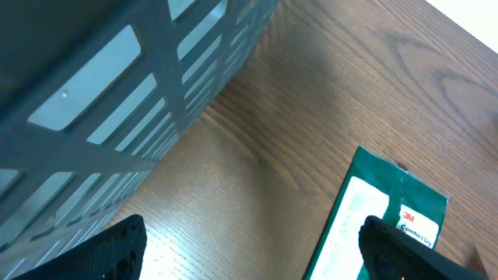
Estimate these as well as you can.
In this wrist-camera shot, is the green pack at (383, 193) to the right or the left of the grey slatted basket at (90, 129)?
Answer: Right.
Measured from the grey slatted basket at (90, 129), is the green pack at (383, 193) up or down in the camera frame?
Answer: Down.
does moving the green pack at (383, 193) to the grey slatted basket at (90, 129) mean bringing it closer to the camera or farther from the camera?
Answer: Closer.
